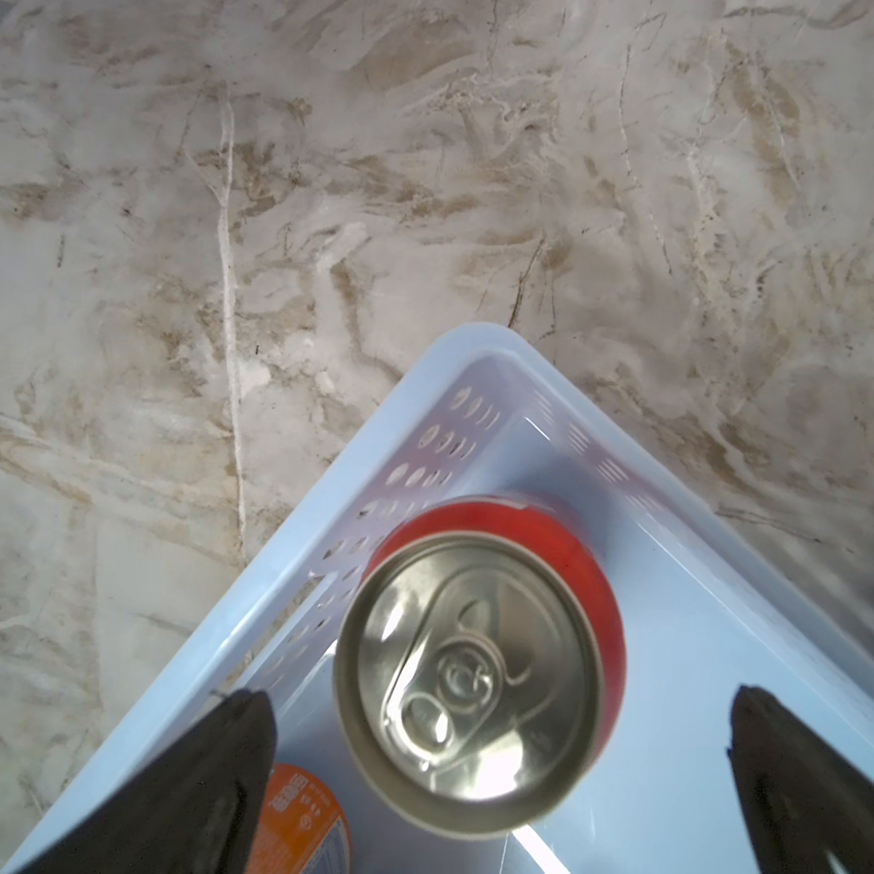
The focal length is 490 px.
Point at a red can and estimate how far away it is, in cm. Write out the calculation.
Position in the image: (480, 660)
Opposite edges: (343, 726), (616, 603)
Apparent span = √((616 − 343)² + (726 − 603)²) = 299 px
Real span ≈ 6.0 cm
Distance from the camera = focal length × real span / apparent span = 490 × 6.0 / 299 = 9.8 cm
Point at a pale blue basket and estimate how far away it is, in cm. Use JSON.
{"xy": [747, 629], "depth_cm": 19.3}
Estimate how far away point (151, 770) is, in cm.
7.2
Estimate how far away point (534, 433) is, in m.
0.21
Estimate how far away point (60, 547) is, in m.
0.25
